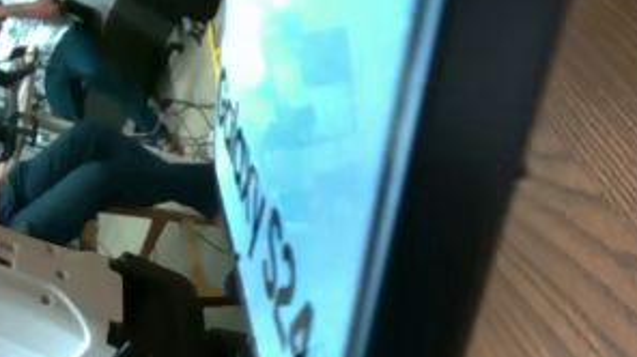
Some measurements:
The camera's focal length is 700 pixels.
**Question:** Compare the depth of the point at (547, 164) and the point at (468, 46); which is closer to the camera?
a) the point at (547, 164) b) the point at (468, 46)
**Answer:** b

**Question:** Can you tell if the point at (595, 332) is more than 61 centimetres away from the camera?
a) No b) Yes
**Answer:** a

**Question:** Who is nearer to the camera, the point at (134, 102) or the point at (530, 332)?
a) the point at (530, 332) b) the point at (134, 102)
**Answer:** a

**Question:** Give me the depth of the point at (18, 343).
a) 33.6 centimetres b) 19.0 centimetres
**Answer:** a

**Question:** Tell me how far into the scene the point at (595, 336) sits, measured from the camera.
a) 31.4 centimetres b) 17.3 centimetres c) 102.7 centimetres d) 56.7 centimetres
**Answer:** a

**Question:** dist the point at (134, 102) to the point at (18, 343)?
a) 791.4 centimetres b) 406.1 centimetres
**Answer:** b

